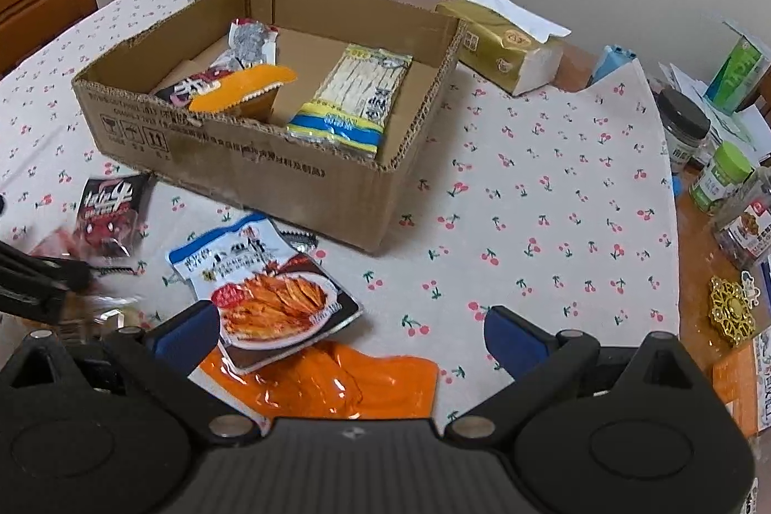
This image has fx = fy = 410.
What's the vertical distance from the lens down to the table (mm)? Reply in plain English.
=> The camera is at 229 mm.
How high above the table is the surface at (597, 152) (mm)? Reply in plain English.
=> It's 0 mm up.
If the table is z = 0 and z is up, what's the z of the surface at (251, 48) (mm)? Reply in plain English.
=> Its height is 30 mm.
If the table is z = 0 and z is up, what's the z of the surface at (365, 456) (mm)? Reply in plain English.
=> It's 169 mm up.
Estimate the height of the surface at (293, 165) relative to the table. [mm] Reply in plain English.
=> It's 64 mm up.
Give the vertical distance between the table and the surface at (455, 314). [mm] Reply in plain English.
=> Its height is 0 mm.
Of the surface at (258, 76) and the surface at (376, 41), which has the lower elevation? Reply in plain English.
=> It's the surface at (376, 41).
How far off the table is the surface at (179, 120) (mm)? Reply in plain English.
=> Its height is 71 mm.
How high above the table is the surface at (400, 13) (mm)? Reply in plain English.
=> It's 59 mm up.
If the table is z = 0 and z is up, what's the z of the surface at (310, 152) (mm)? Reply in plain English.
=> It's 78 mm up.
